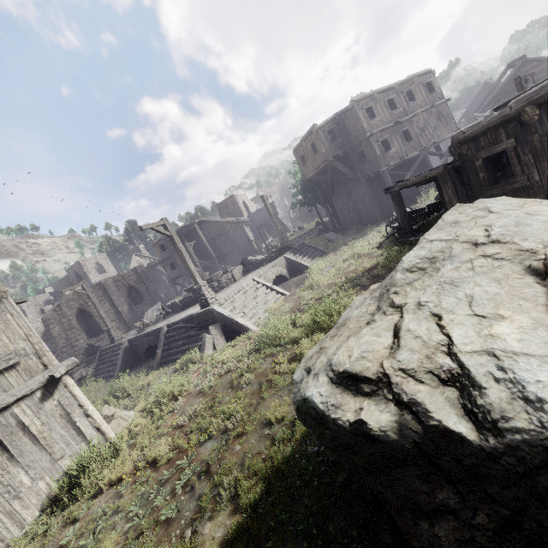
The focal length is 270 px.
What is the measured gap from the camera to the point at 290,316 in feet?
38.5

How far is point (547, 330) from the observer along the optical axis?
2.36 meters

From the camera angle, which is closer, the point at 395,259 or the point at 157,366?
the point at 395,259

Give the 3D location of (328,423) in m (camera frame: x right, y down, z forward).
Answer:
(0.49, 1.35, 2.48)

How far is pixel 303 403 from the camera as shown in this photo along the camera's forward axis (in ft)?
8.83

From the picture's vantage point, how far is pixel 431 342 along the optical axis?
2.56 m

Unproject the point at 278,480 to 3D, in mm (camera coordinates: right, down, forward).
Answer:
(70, 3069, 4066)

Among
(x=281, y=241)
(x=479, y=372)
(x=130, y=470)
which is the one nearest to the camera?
(x=479, y=372)

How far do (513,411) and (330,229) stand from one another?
34512mm

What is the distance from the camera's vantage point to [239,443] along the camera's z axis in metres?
5.36

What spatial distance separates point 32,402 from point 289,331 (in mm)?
7144

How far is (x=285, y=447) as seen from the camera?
465cm

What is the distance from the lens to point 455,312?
285 centimetres

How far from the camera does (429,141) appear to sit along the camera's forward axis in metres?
22.9

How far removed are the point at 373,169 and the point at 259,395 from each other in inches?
824

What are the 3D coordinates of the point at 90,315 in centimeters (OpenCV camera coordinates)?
(-2174, 492, 3244)

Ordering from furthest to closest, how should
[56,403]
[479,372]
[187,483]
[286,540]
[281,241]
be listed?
1. [281,241]
2. [56,403]
3. [187,483]
4. [286,540]
5. [479,372]

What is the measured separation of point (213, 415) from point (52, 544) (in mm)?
3559

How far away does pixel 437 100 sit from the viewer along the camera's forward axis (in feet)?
77.0

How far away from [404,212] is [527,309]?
10.4 metres

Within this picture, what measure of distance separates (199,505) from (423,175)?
1146 cm

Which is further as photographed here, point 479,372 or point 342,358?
point 342,358

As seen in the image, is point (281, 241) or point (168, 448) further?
point (281, 241)
